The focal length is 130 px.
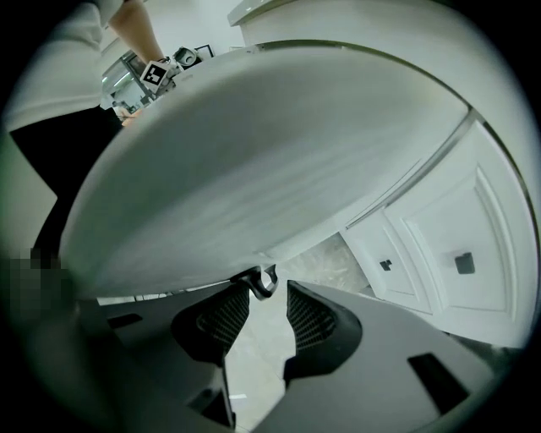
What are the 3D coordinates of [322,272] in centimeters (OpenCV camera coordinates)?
(27.5, 28.0, 59.3)

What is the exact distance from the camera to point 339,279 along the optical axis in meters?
0.56

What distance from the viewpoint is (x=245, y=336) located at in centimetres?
54.5

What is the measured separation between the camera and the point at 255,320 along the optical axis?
22.41 inches

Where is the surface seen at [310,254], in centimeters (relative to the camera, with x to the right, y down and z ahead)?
(22.0, 19.0, 63.4)

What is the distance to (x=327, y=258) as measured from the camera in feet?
2.00

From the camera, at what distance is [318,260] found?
616 millimetres

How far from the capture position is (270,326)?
54.8cm

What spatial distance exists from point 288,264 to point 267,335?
40.9cm

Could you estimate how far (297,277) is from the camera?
0.61m

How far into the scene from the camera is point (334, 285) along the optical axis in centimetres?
55.7
